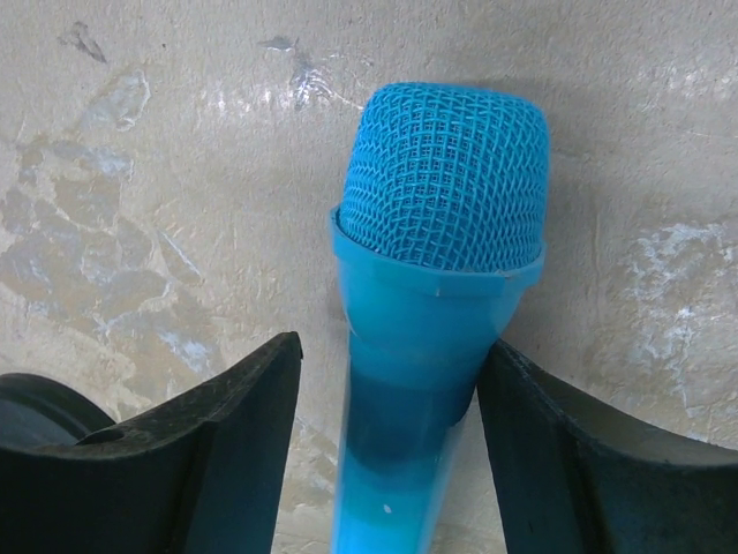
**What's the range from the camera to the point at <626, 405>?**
Estimated at 142 millimeters.

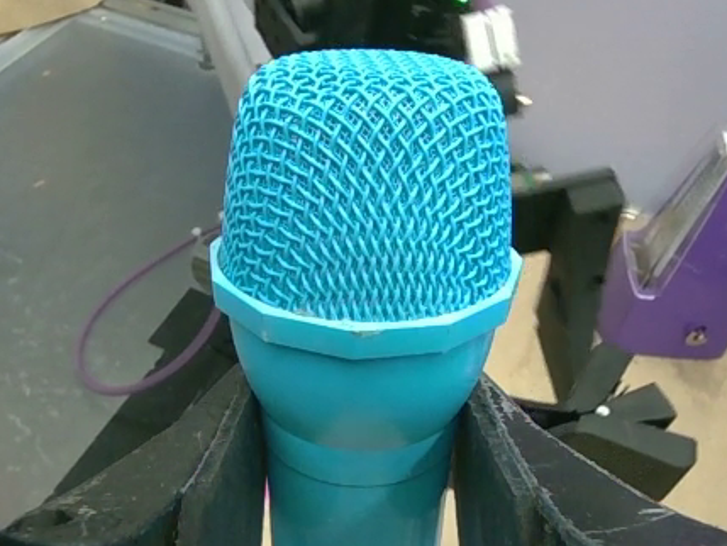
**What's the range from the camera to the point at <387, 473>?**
Estimated at 116 millimeters.

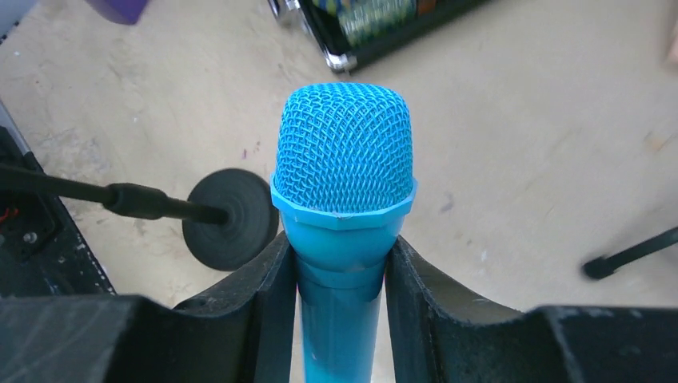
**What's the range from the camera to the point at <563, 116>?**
Estimated at 312 millimeters.

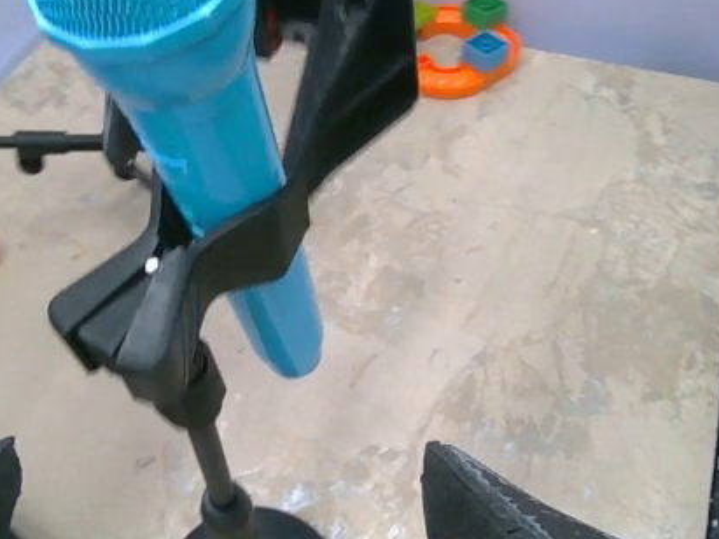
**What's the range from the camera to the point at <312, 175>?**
Estimated at 289 millimeters.

